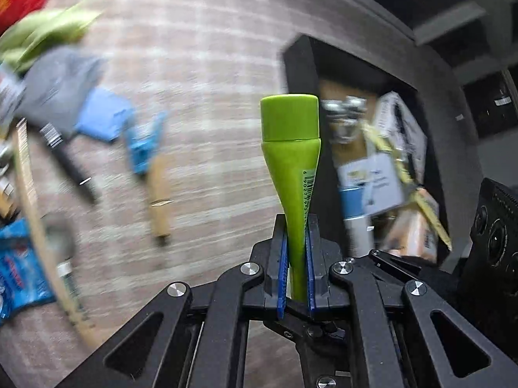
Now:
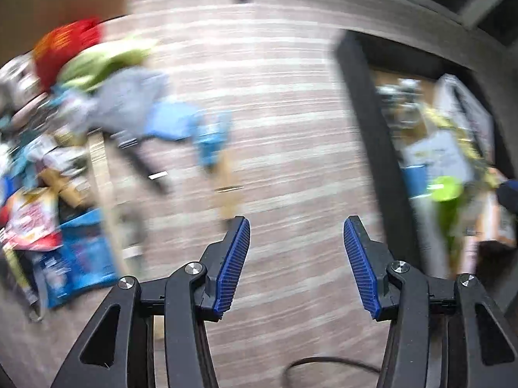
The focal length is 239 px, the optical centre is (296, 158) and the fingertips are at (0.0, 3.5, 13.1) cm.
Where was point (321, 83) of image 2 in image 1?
[266, 87]
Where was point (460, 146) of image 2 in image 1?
[395, 168]
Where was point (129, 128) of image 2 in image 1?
[56, 122]
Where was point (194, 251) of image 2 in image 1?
[124, 268]
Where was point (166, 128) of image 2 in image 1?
[95, 125]
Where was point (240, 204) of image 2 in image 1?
[170, 217]
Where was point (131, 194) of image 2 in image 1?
[57, 202]
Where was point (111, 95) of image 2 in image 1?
[41, 79]
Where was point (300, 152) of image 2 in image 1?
[236, 162]
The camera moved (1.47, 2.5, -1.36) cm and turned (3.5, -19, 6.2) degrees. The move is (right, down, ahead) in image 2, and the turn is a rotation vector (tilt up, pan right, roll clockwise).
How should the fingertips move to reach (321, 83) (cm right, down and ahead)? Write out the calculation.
Match in image 1: (266, 87)
Lens distortion: too large to triangulate
Depth by eye ≈ 27.0 cm
Right of the camera ≈ 2.9 cm
Down from the camera ≈ -8.8 cm
From the fingertips = (right, down, depth) - fingertips = (2.9, -8.8, 27.0) - (0.0, 3.5, 13.1) = (2.9, -12.3, 13.9) cm
Between the fingers? no
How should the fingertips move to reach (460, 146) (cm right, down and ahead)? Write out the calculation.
Match in image 1: (395, 168)
Lens distortion: too large to triangulate
Depth by eye ≈ 21.9 cm
Right of the camera ≈ 18.1 cm
Down from the camera ≈ -1.3 cm
From the fingertips = (right, down, depth) - fingertips = (18.1, -1.3, 21.9) - (0.0, 3.5, 13.1) = (18.1, -4.8, 8.8) cm
Between the fingers? no
